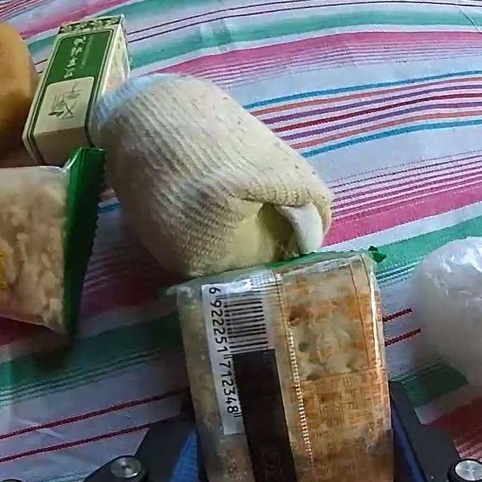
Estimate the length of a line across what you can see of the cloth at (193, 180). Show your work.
Actual span ≈ 4.7 cm
Opposite edges: (128, 215), (277, 136)
Span in pixels = √((277 − 128)² + (215 − 136)²) = 169 px
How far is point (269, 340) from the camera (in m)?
0.10
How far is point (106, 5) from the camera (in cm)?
18.3
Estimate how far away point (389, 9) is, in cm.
19.9
